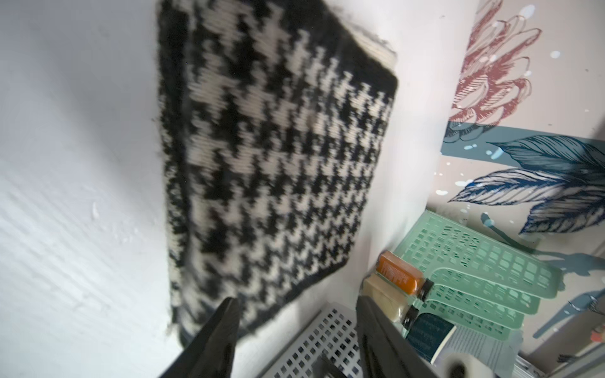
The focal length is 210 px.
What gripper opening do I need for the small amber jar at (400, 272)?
That'd be about 5.0 cm.

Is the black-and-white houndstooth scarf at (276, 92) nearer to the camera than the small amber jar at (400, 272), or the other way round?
That would be the black-and-white houndstooth scarf.

